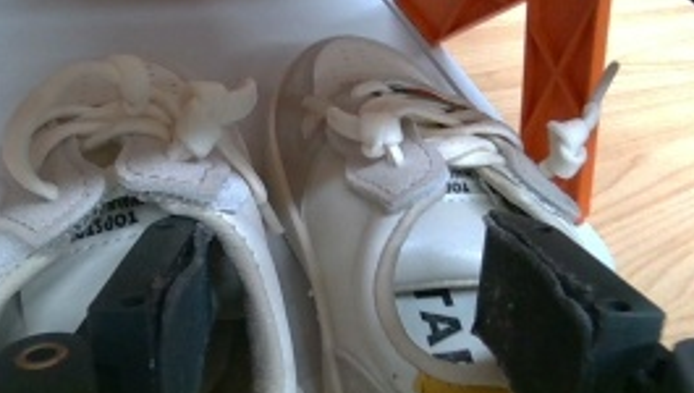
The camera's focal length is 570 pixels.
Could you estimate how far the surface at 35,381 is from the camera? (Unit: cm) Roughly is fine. From where the picture was taken, the surface at 35,381 is about 6 cm away.
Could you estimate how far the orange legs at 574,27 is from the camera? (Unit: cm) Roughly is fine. From where the picture was taken, the orange legs at 574,27 is about 21 cm away.
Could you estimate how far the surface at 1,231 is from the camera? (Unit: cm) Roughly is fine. From where the picture was taken, the surface at 1,231 is about 9 cm away.
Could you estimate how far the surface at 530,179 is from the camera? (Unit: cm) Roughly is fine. From where the picture was taken, the surface at 530,179 is about 14 cm away.
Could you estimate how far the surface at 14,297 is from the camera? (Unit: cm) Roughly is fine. From where the picture was taken, the surface at 14,297 is about 9 cm away.
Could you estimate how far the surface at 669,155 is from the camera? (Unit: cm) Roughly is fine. From where the picture was taken, the surface at 669,155 is about 29 cm away.
